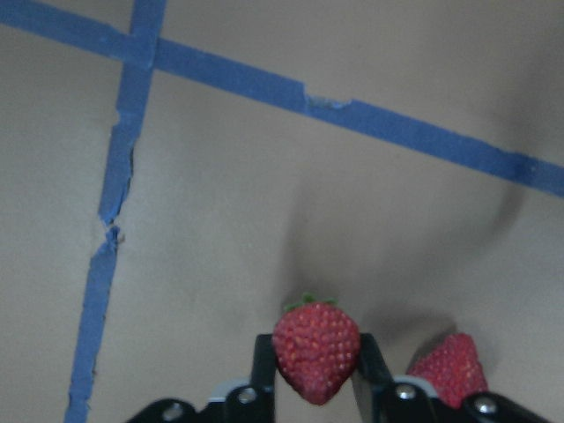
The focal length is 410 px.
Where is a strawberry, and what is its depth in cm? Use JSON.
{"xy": [315, 339], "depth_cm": 13.5}
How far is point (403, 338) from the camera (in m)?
0.164
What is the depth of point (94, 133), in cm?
14.1
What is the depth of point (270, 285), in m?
0.158
